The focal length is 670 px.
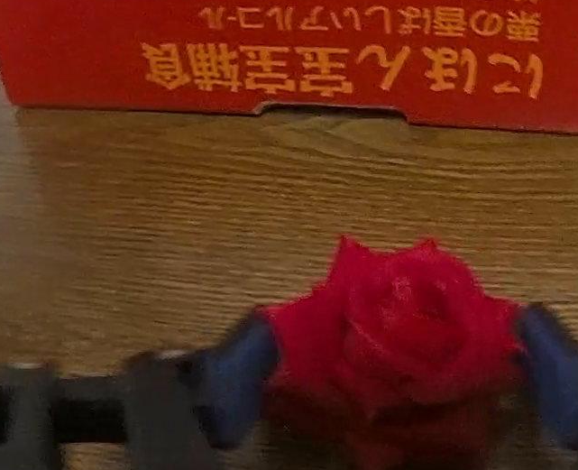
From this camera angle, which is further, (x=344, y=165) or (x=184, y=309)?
(x=344, y=165)

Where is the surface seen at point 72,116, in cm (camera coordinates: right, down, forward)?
(-9.9, -5.0, 28.8)

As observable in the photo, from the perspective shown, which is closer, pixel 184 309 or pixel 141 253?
pixel 184 309

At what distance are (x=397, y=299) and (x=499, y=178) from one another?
0.356 ft

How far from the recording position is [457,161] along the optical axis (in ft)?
0.748

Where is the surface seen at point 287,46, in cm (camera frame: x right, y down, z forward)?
(-0.2, -6.8, 23.6)

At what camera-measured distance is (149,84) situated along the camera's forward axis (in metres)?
0.267

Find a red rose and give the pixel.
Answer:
[399,342]

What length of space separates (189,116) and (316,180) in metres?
0.072

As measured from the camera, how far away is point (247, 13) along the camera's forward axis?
23.1 centimetres

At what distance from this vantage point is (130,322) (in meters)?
0.192

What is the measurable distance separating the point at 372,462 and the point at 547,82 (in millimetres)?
153

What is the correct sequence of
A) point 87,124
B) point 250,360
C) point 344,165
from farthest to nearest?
point 87,124
point 344,165
point 250,360

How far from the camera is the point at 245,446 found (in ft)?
0.506

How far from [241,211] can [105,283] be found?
52 mm

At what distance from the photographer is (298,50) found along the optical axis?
0.236m

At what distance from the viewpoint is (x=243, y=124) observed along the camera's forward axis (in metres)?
0.263

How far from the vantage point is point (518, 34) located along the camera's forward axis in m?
0.207
